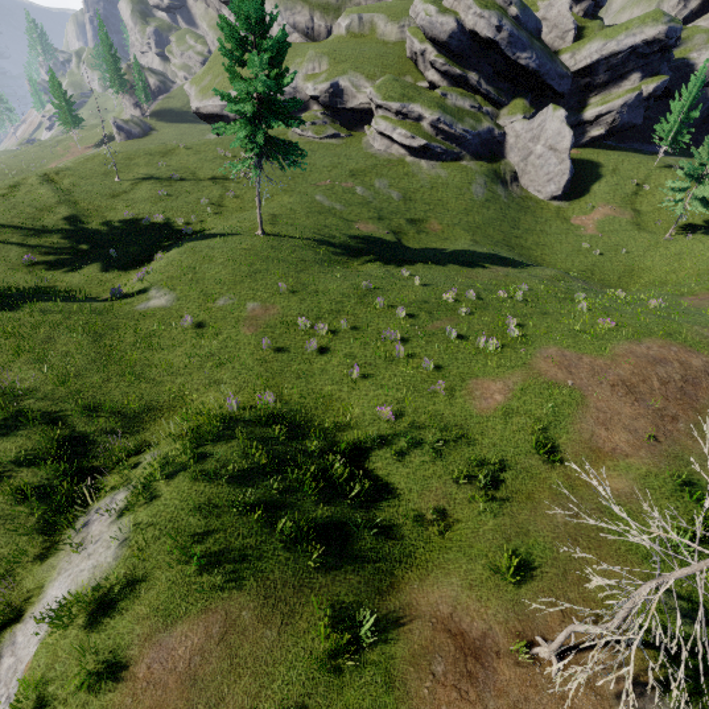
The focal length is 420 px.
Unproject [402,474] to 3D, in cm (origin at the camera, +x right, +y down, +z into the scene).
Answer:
(159, 390, 1414)

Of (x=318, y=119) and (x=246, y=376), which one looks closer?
(x=246, y=376)

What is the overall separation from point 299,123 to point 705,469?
2466cm

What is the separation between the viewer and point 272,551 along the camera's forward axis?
10.9m

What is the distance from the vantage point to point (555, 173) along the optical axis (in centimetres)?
4386

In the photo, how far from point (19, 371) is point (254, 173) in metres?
15.2

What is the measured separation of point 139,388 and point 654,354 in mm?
21368

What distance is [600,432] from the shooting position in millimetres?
15154

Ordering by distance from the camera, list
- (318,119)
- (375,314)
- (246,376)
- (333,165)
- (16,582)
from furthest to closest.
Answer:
1. (318,119)
2. (333,165)
3. (375,314)
4. (246,376)
5. (16,582)

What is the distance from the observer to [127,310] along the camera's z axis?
20431mm

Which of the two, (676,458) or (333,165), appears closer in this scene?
(676,458)

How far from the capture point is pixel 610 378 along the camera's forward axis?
55.5 ft

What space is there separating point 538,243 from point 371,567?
36.6 m

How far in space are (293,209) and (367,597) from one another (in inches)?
1147

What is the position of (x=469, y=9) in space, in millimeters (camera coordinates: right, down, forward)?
(11627, -34811, 40298)

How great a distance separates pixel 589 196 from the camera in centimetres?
4480

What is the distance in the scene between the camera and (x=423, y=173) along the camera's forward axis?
139 ft

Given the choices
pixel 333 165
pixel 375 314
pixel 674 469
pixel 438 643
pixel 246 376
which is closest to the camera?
pixel 438 643

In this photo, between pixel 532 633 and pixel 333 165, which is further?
pixel 333 165

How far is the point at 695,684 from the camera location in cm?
910

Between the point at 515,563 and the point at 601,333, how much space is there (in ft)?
44.6

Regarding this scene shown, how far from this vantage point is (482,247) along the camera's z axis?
3466 cm

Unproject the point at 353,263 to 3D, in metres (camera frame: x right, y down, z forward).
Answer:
(-0.04, -6.30, 28.50)
